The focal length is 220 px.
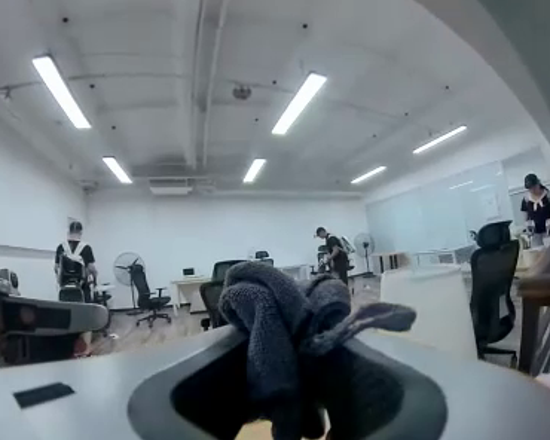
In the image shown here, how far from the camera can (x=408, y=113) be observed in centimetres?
379.7

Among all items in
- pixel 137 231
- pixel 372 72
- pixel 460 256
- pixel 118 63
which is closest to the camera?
pixel 118 63

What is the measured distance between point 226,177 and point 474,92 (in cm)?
542.1

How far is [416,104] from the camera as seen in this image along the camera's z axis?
3.52 m

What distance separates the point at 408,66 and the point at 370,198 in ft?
12.68

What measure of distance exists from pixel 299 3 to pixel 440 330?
2854 mm

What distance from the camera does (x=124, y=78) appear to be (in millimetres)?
2257

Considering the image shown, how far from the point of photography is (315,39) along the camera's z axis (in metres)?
2.25

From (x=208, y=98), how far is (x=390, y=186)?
4665 millimetres

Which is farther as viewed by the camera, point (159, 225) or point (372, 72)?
point (159, 225)

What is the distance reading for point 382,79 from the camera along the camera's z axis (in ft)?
9.57

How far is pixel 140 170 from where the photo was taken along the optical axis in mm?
4588

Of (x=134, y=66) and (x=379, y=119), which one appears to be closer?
(x=134, y=66)

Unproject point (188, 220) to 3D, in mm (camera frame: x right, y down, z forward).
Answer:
(-2053, 25, 5162)

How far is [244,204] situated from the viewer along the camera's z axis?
558.7 centimetres

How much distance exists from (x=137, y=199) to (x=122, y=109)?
8.503ft

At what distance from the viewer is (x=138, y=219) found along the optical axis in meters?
4.85

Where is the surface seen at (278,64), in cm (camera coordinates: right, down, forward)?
(1.9, -207.4, 262.8)

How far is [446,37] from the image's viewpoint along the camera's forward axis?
196.7cm

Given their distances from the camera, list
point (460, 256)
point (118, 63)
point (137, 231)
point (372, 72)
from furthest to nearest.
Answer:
point (137, 231), point (460, 256), point (372, 72), point (118, 63)

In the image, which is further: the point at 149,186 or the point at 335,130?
the point at 149,186

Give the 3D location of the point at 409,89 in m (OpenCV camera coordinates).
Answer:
(2.290, -2.251, 3.123)

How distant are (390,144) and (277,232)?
3.66m
